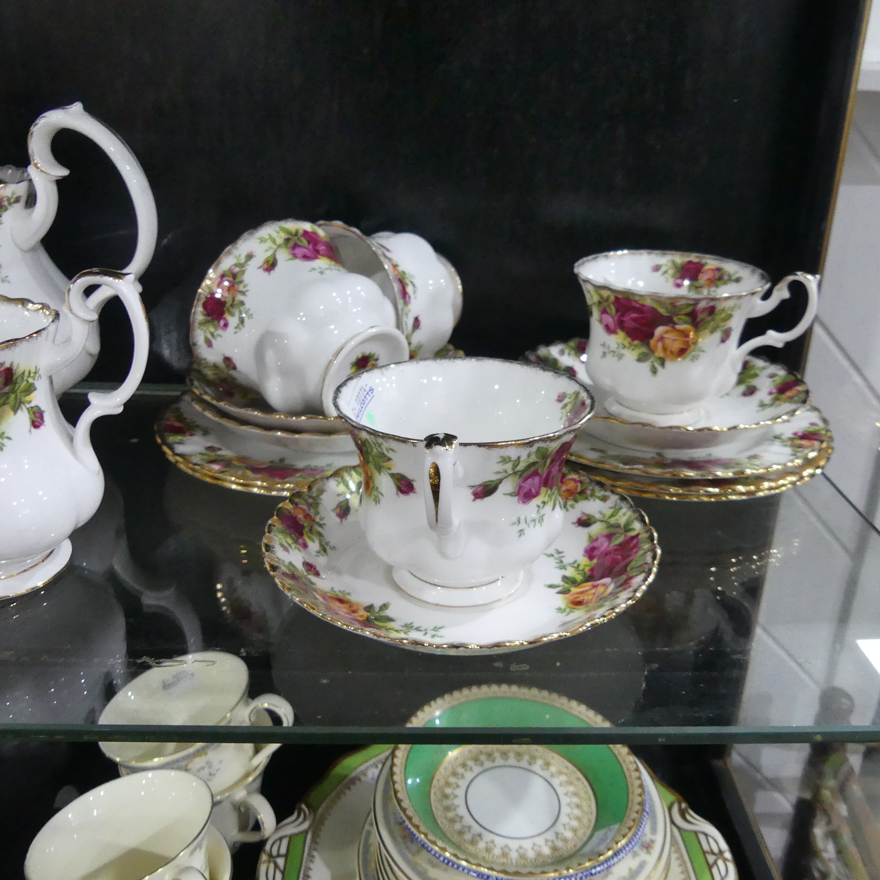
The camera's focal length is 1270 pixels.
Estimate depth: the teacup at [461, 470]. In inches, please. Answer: 18.6
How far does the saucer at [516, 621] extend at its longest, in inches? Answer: 6.1
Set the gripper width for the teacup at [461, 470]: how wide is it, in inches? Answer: 3.8
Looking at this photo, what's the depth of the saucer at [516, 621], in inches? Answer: 19.3
